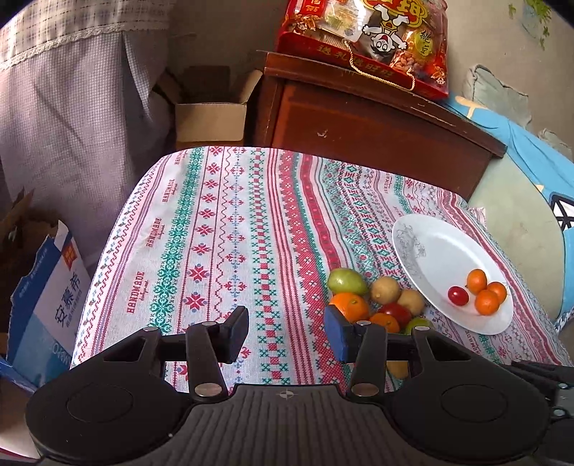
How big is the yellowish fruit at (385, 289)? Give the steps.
True size: about 2.5 cm
Edges: (385, 276), (385, 304)
Size in the image = 304 - 276 = 28 px
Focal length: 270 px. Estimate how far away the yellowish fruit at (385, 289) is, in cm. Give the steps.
Depth = focal length * true size / size in the image = 270 * 2.5 / 28 = 24.1 cm
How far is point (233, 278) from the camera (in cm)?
22.3
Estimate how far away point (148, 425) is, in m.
0.043
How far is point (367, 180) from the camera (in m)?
0.393
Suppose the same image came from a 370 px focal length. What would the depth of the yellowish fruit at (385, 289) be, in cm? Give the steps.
Depth = focal length * true size / size in the image = 370 * 2.5 / 28 = 33.0 cm
